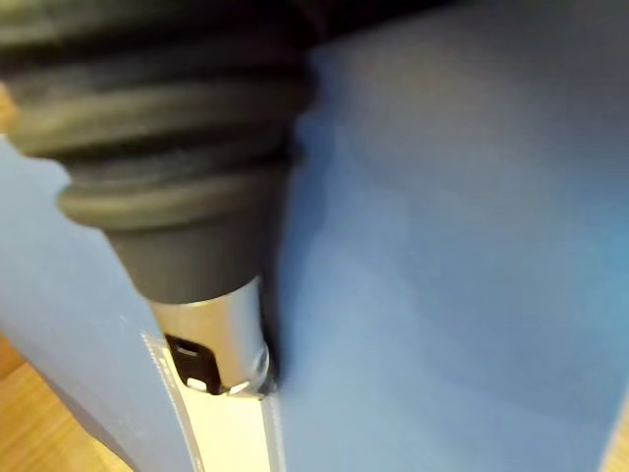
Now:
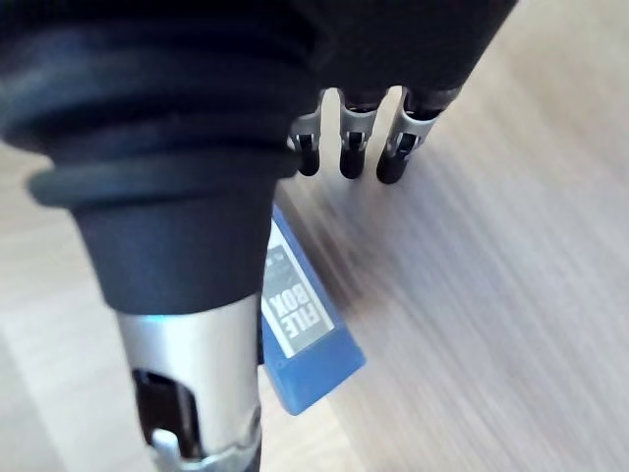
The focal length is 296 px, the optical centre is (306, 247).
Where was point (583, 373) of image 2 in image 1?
out of view
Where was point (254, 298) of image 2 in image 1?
on the gripper
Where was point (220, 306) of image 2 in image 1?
on the gripper
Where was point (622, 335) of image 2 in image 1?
out of view
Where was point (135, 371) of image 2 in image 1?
on the gripper
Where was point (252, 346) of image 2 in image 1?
on the gripper
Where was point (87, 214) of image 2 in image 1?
on the gripper
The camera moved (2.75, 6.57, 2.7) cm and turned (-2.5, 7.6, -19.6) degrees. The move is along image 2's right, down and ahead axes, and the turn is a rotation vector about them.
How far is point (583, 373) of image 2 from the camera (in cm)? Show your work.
Same point in image 1: out of view, so can't triangulate
Depth by eye ≈ 12.8 cm
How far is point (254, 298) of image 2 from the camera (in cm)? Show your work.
Same point in image 1: it moves with the camera, so can't triangulate
Depth by eye ≈ 6.6 cm
